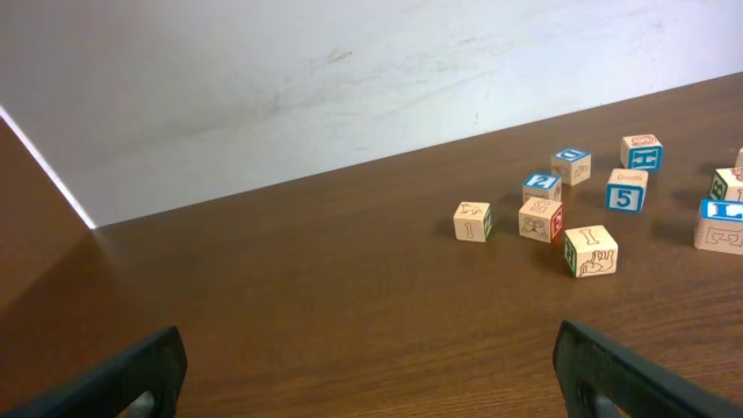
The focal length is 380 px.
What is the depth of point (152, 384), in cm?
8.2
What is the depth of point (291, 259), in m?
0.446
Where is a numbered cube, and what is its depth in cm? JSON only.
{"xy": [592, 249], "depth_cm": 29.8}
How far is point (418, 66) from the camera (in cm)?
55.8
